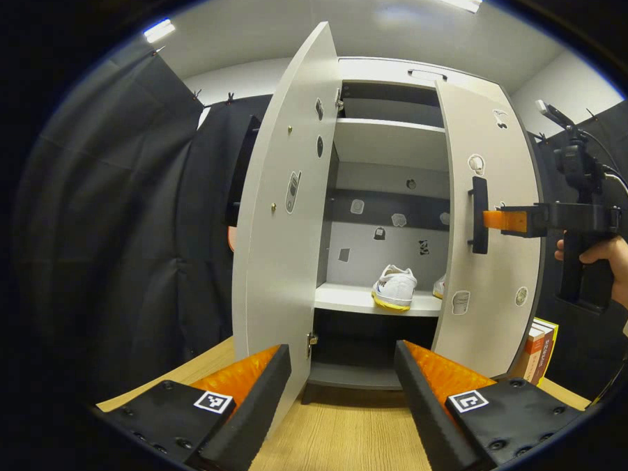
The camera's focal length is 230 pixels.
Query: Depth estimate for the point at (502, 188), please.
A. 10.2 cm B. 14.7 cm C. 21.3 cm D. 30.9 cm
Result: D. 30.9 cm
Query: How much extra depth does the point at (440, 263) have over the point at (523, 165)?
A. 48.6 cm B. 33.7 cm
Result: B. 33.7 cm
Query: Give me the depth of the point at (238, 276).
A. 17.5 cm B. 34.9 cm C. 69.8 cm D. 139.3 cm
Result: A. 17.5 cm
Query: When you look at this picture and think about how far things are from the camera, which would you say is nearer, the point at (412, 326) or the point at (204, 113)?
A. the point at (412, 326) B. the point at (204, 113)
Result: A. the point at (412, 326)
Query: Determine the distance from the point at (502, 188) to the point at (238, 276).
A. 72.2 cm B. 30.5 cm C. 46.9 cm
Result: C. 46.9 cm
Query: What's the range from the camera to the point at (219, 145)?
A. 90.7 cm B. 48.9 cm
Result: A. 90.7 cm
